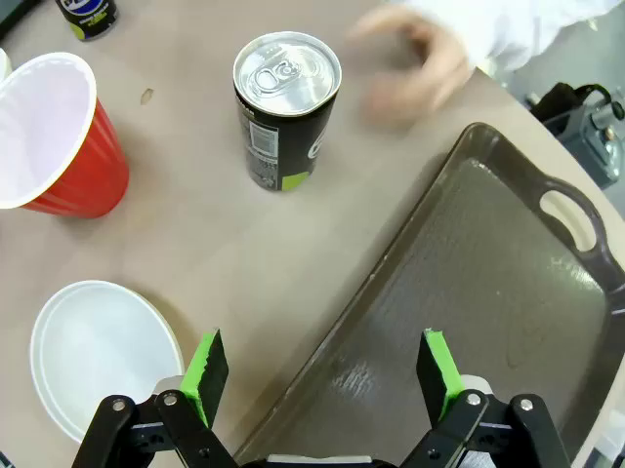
Of pixel (395, 181) and the red cup near (59, 136), the one nearer the lens is the red cup near (59, 136).
Of the can near (284, 108) and the bowl near (103, 356), the one nearer the lens is the can.
Of pixel (242, 100) and pixel (337, 111), the one nearer the lens is pixel (242, 100).
Of pixel (8, 240) and pixel (504, 93), the one nearer the lens is pixel (8, 240).
